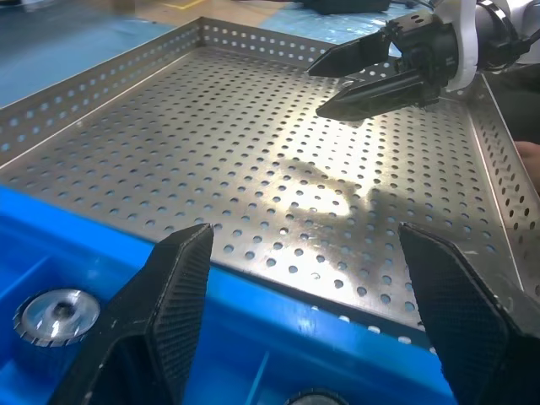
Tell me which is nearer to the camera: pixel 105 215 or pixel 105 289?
pixel 105 289

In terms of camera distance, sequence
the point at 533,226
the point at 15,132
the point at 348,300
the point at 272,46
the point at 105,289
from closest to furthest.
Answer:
1. the point at 105,289
2. the point at 348,300
3. the point at 533,226
4. the point at 15,132
5. the point at 272,46

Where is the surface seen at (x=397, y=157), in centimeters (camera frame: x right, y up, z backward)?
(12.5, 4.8, -32.6)

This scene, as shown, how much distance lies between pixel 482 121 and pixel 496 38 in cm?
15.0

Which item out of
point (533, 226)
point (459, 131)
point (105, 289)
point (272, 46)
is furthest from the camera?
point (272, 46)

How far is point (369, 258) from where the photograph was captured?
22.8cm

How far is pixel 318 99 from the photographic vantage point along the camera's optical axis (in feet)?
1.35

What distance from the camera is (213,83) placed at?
424 millimetres

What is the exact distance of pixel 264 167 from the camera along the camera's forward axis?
29.8cm

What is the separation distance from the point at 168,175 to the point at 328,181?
138mm

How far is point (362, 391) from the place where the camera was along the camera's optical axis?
14.4cm

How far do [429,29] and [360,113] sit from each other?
7.9 cm

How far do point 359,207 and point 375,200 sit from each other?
0.02 m

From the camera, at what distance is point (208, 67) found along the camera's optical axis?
1.518 ft

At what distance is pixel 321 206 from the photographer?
0.26 metres

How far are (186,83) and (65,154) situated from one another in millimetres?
183

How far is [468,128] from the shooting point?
38.8 centimetres

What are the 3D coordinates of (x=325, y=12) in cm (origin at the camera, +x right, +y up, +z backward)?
(12.3, 44.2, -74.3)

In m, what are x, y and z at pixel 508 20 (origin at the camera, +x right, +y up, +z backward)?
(0.176, 0.139, -0.242)

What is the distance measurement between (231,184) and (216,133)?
0.273 feet

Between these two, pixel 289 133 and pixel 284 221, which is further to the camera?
pixel 289 133

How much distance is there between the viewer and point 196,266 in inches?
3.52
